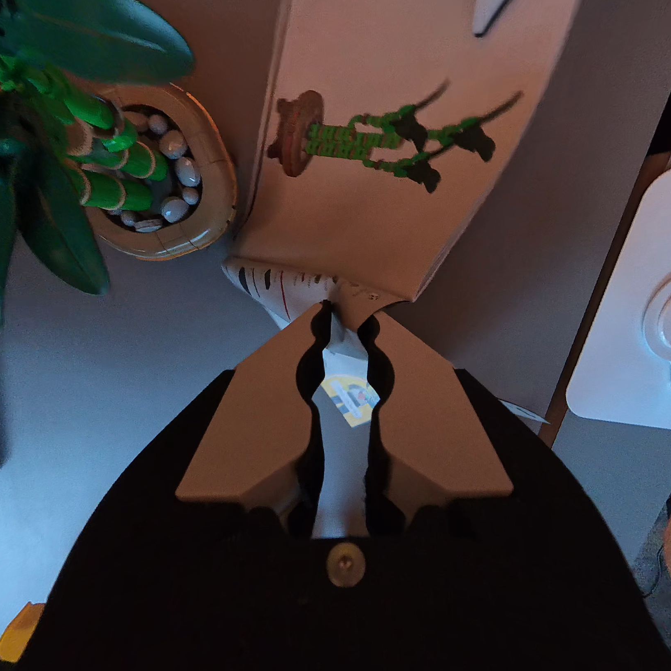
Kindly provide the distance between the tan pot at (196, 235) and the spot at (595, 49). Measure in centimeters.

about 31.1 cm

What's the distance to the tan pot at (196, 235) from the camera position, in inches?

about 8.3 in

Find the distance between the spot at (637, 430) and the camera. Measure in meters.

about 0.323 m

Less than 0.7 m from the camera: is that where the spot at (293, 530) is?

yes

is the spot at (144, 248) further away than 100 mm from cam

yes

